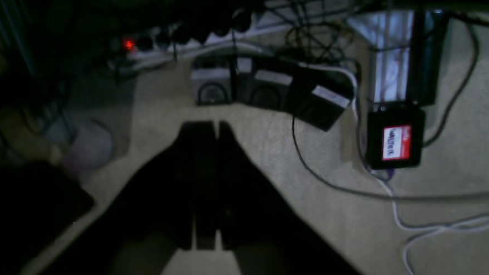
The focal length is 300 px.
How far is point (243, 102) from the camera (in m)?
0.706
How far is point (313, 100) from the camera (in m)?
0.672
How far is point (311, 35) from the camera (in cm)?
65.0
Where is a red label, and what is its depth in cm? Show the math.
Pixel: (396, 141)
Edges: (396, 125), (396, 160)
Size in the image = 160 - 125 = 35 px
Physical size ≈ 7.3 cm
Depth = focal length × physical size / size in the image = 300 × 7.3 / 35 = 62.6 cm
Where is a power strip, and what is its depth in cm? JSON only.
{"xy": [197, 39], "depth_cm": 61.4}
